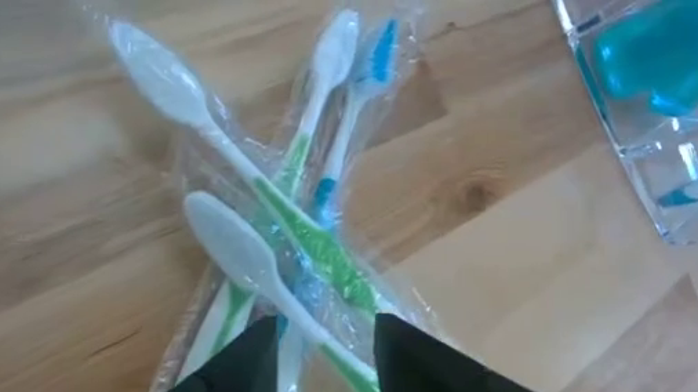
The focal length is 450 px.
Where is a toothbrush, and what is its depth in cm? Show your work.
Location: (166, 80)
Edges: (111, 25), (377, 297)
Apparent size = √((377 - 111)² + (297 - 25)²) = 380 px
Physical size ≈ 12.0 cm
Depth = focal length · physical size / apparent size = 450 · 12.0 / 380 = 14.2 cm
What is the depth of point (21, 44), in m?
0.126
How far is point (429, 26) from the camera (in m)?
0.196
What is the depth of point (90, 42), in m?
0.134
